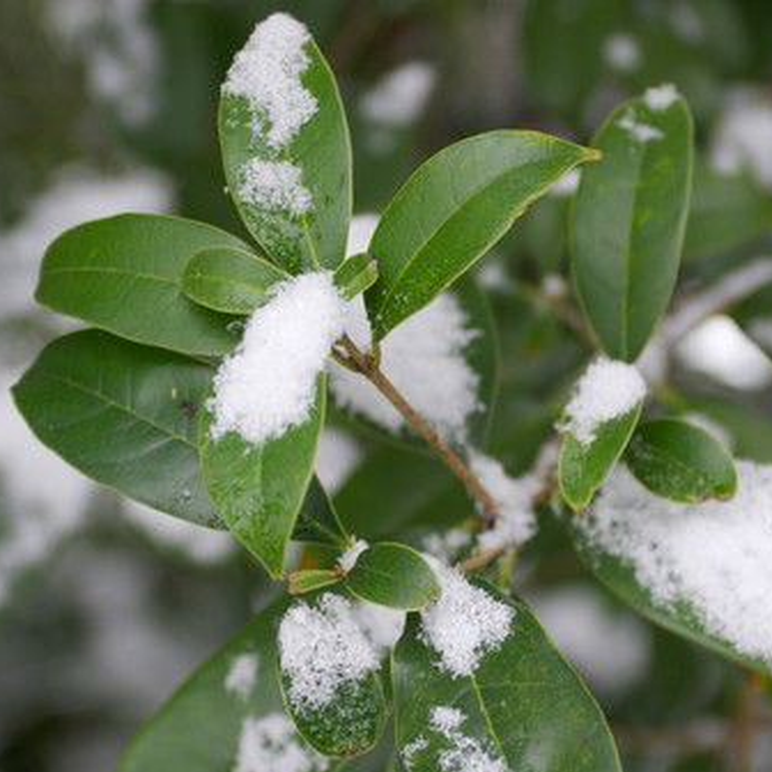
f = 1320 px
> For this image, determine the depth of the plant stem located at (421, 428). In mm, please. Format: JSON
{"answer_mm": 179}
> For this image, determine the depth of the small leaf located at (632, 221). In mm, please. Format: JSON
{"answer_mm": 203}
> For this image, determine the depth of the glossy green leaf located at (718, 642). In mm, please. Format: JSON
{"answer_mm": 175}
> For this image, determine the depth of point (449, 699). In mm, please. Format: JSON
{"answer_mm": 170}
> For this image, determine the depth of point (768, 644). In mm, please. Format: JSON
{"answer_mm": 174}
